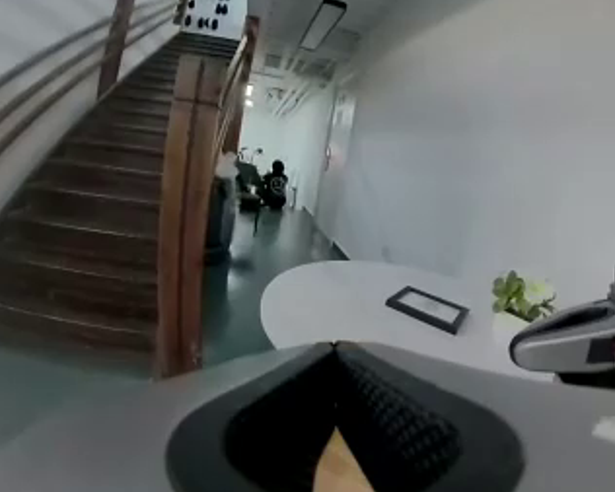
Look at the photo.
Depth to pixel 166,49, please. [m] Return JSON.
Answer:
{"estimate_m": 3.38}
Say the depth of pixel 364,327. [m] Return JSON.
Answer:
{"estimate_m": 0.53}
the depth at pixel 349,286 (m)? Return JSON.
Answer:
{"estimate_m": 0.69}
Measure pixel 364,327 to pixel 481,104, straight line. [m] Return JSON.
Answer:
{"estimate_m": 1.36}
